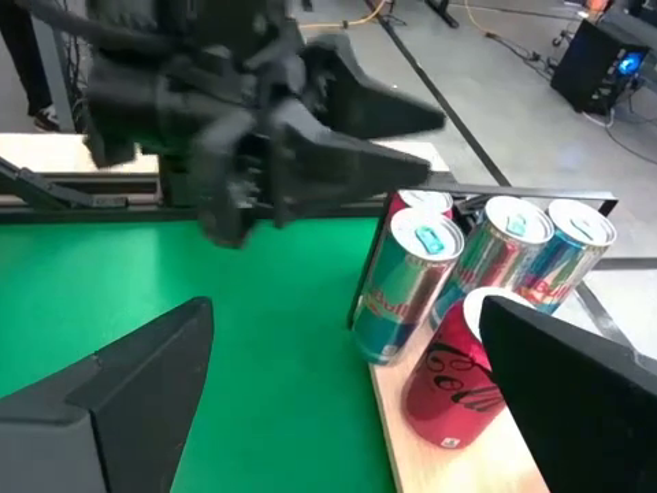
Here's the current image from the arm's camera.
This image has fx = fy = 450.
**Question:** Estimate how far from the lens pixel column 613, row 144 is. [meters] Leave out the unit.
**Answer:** 2.85

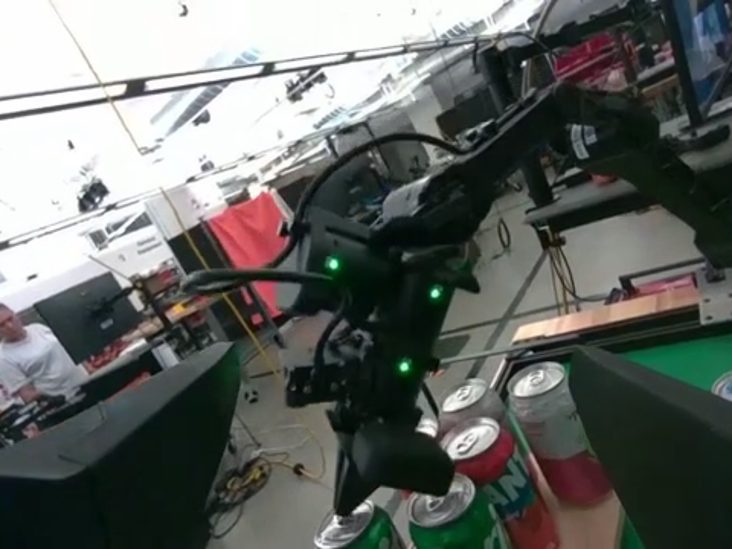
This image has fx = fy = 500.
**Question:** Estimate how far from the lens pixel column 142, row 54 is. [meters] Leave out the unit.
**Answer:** 3.59

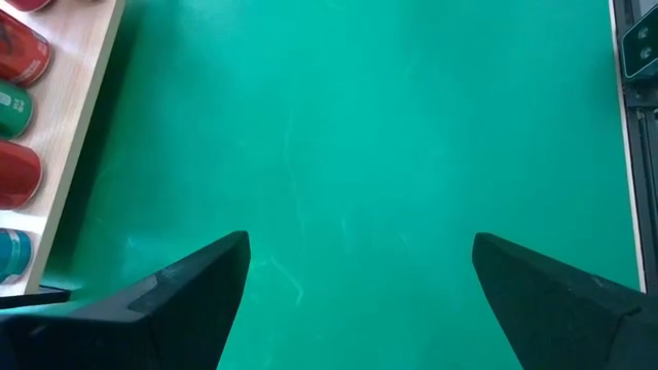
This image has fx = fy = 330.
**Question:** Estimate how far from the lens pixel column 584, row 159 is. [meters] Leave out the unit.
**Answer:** 0.27

